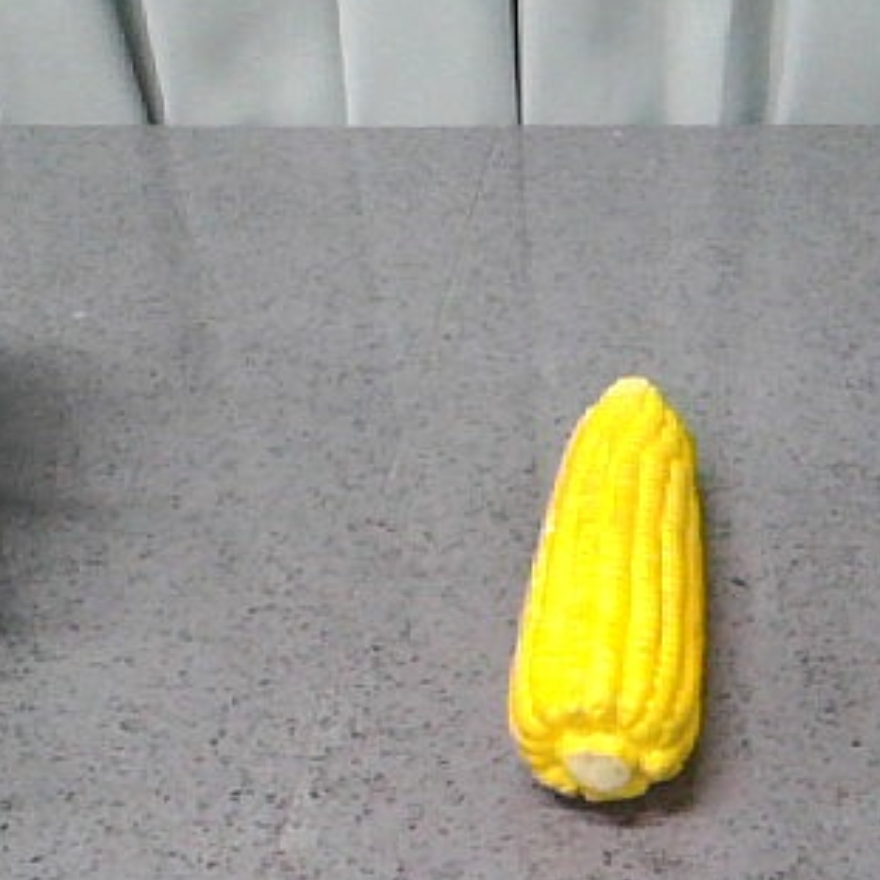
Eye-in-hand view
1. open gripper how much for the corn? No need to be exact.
51 millimeters
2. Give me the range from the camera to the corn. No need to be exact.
375 millimeters
